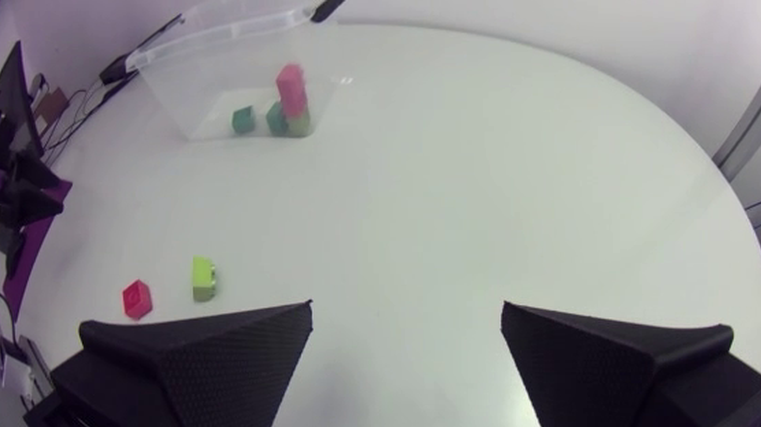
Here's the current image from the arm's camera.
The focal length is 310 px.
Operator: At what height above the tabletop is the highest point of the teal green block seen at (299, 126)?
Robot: It reaches 3.1 cm.
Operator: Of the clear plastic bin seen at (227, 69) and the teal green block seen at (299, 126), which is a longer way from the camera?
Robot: The teal green block lies farther out.
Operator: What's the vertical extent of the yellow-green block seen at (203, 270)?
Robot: I'd say 3.5 cm.
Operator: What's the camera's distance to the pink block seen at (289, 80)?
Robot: I'd estimate 29.6 cm.
